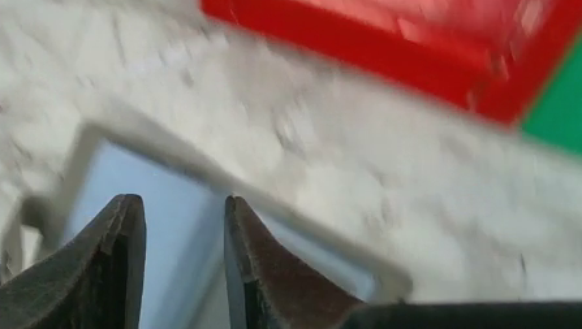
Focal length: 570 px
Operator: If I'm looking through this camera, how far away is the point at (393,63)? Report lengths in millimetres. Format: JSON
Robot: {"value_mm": 198}
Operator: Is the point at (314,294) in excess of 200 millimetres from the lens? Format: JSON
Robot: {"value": false}
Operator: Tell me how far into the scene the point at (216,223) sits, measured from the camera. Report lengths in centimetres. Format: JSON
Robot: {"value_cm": 24.8}
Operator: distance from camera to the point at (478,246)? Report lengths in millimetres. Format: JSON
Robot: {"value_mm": 234}
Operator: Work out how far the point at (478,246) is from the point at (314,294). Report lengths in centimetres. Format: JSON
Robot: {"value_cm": 16.4}
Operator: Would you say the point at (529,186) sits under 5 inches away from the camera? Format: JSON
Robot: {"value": false}
